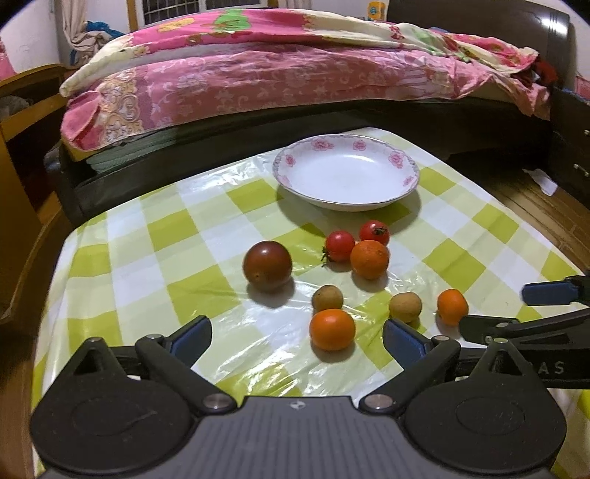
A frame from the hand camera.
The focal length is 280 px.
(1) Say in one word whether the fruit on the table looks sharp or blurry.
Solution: Sharp
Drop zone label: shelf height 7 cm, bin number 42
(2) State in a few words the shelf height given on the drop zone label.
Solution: 7 cm
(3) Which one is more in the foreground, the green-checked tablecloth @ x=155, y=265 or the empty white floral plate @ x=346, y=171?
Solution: The green-checked tablecloth.
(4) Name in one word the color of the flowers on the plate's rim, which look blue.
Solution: Pink
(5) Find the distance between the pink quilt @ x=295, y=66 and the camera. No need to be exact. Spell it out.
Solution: Three hundred fifty-seven millimetres.
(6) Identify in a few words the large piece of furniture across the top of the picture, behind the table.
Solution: A bed
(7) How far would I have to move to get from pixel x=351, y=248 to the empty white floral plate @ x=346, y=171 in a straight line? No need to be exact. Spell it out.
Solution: One hundred fifty-eight millimetres.
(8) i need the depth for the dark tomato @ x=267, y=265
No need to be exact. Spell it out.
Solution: Two hundred fifteen millimetres.
